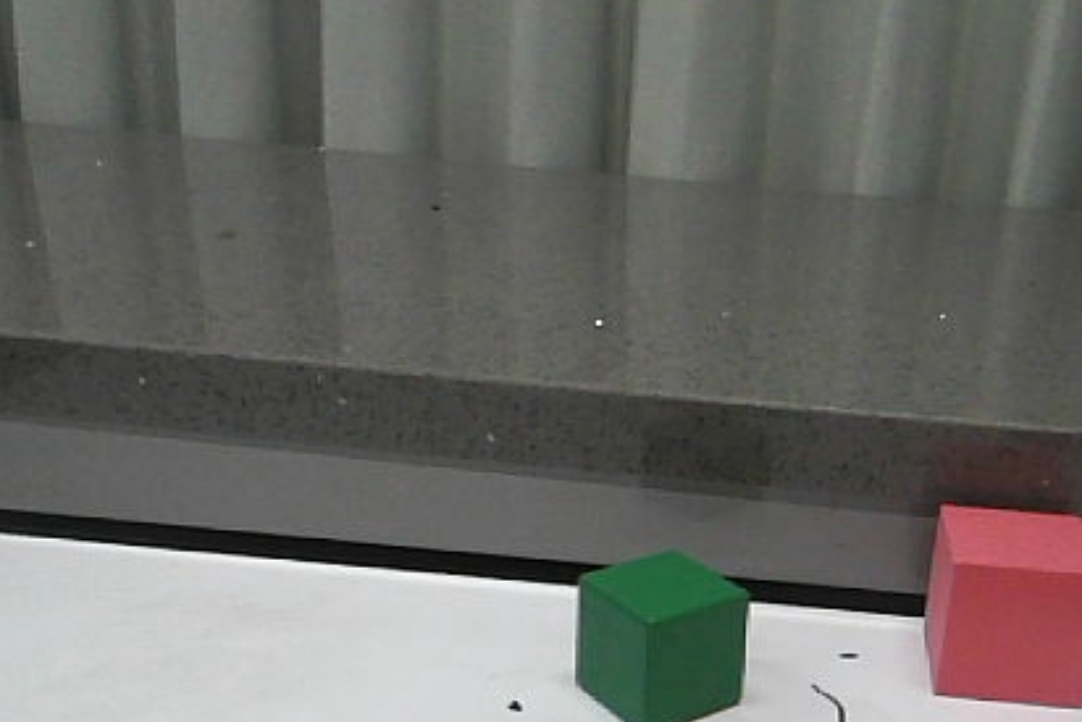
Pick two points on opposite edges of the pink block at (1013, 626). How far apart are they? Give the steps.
True span ≈ 8.0 cm
Edges: (1007, 700), (1024, 512)
Apparent span = sqrt((1024 - 1007)^2 + (700 - 512)^2) = 189 px
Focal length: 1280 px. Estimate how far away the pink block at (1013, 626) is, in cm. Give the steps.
Distance from the camera = focal length * true span / apparent span = 1280 * 8.0 / 189 = 54.2 cm
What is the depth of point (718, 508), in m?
0.582
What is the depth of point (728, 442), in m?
0.566
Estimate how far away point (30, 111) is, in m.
1.164
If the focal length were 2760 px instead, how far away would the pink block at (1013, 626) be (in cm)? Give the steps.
Distance from the camera = focal length * true span / apparent span = 2760 * 8.0 / 189 = 116.8 cm
